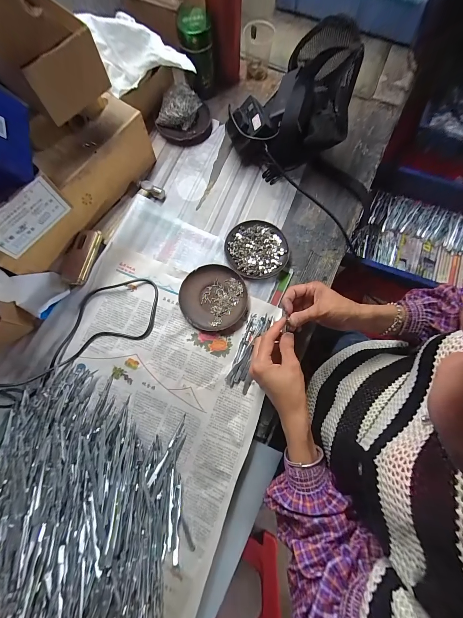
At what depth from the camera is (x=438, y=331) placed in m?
0.374

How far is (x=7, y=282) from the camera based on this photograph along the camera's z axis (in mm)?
399

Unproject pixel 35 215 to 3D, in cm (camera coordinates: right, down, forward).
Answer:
(-26.8, -12.7, 34.4)

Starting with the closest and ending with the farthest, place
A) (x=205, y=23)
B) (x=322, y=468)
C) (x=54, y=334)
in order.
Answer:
(x=322, y=468)
(x=54, y=334)
(x=205, y=23)

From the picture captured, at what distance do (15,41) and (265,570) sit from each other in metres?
1.308

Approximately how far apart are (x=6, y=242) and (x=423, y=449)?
1.741ft

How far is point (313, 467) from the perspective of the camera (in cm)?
30.9

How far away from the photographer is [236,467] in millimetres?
372

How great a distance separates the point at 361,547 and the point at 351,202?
530 mm

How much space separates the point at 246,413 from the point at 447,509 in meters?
0.252

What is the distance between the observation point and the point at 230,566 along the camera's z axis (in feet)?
1.150

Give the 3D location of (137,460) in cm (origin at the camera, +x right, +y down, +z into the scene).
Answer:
(-13.9, 22.3, 37.4)

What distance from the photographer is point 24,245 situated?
357 millimetres

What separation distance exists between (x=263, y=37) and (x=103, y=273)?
0.601m

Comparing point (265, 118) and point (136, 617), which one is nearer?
point (136, 617)

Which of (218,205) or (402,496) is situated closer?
(402,496)

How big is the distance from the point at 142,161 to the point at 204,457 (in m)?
0.545

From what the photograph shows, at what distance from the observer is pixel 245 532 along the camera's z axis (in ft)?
1.199

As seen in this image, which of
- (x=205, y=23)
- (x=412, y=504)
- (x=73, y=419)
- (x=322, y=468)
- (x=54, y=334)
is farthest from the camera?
(x=205, y=23)

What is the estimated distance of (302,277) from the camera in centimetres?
46.9

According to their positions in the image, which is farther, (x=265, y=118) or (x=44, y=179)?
(x=265, y=118)

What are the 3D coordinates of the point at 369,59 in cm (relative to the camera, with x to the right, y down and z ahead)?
(32.3, -58.4, 59.1)

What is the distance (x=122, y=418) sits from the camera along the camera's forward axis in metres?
0.399
